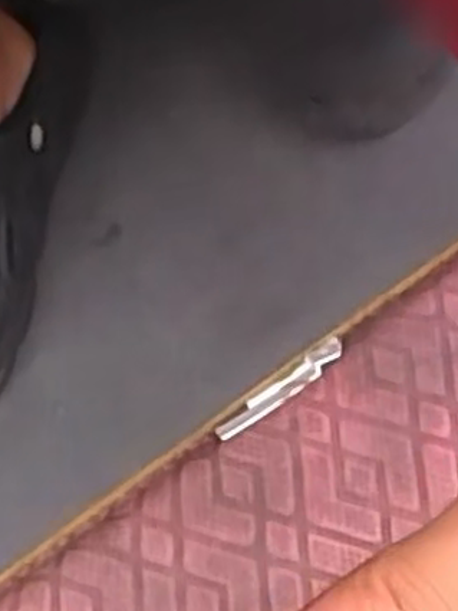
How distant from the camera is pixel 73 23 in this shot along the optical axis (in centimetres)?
63.6

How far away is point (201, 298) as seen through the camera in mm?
590

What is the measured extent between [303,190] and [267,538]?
0.21 m

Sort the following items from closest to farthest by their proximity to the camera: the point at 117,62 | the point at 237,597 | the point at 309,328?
the point at 237,597
the point at 309,328
the point at 117,62

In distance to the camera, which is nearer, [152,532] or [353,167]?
[152,532]

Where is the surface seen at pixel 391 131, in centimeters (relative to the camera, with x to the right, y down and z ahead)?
(10.0, -10.6, 62.4)

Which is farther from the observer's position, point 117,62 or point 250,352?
point 117,62

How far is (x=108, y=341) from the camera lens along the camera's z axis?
598mm

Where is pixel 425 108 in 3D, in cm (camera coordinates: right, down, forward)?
(12.2, -12.0, 62.6)

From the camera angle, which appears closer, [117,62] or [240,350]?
[240,350]

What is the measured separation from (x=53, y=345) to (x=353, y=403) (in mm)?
184

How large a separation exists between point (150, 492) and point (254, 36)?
293 mm

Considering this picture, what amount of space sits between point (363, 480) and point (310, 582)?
0.06m

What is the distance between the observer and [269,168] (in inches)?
24.74

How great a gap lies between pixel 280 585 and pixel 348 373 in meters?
0.13

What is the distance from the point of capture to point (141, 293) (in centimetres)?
60.1

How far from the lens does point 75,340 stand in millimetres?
605

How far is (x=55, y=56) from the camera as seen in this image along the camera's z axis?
627 mm

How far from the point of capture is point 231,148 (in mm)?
635

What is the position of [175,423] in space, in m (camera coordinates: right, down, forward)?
(-0.030, 0.066, 0.562)

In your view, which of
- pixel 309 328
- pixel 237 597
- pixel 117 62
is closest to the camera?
pixel 237 597

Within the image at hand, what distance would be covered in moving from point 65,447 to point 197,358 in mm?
92

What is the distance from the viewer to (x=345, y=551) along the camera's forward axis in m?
0.53
